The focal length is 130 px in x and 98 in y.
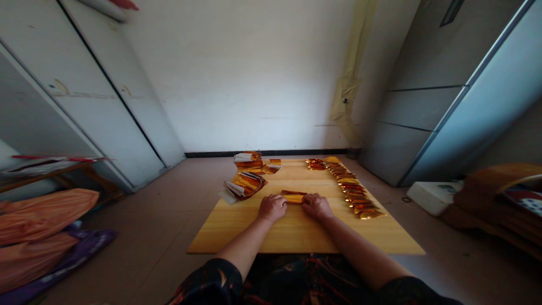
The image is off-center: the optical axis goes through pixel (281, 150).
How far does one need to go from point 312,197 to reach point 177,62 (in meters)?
1.953

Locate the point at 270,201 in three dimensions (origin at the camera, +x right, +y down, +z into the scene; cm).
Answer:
(-3.6, 21.8, 42.7)

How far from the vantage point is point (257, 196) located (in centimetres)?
53.9

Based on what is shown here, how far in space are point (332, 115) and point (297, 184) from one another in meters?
1.422

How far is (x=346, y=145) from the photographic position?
190.9 centimetres

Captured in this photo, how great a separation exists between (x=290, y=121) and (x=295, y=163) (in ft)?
3.659

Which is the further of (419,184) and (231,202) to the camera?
(419,184)

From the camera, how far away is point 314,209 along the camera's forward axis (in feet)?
1.365

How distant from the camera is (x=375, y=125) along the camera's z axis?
4.712 feet

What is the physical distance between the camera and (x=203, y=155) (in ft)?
6.531

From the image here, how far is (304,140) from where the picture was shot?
1.833 metres

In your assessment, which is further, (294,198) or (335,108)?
(335,108)

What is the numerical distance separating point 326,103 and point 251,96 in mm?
895

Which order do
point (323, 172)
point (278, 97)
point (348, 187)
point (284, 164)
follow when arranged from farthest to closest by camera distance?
point (278, 97) → point (284, 164) → point (323, 172) → point (348, 187)

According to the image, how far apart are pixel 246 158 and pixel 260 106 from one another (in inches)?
47.49

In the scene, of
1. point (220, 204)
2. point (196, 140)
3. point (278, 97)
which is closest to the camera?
point (220, 204)

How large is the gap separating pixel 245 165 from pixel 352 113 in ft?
5.199

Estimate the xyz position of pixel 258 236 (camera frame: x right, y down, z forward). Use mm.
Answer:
(-58, 284, 333)

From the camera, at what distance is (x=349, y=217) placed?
0.428 metres

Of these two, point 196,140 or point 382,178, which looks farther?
point 196,140

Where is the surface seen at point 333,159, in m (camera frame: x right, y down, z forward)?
(0.324, 0.069, 0.834)

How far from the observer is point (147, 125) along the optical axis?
1365mm

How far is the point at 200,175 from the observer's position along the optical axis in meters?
1.649
